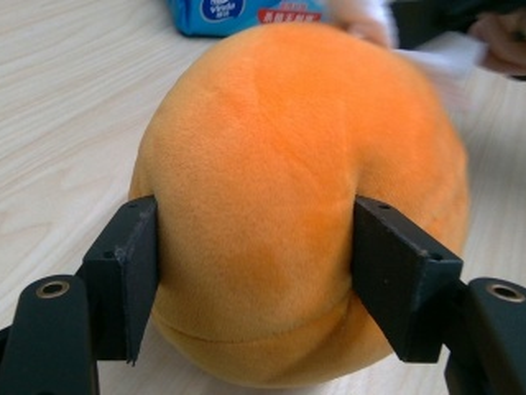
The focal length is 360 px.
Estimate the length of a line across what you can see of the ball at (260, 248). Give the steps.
Actual span ≈ 11.3 cm
Endpoints: (186, 352), (398, 56)
Span in pixels = sqrt((398 - 186)^2 + (352 - 56)^2) = 364 px
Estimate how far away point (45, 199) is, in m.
0.184
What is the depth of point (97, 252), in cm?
6.6
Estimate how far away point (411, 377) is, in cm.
15.4
